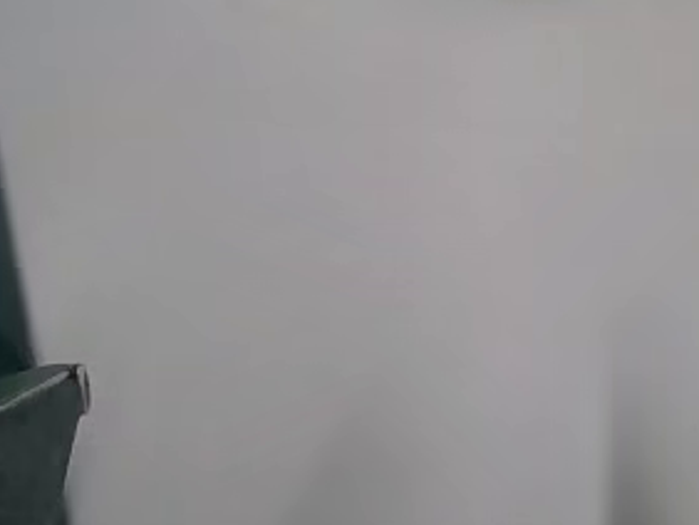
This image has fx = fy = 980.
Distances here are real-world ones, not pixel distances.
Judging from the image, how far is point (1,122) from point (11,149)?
~0.8 cm.
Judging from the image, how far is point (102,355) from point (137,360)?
~0.5 cm.
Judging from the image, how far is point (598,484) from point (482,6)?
~11.4 cm.
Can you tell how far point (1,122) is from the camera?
~18.6 cm.
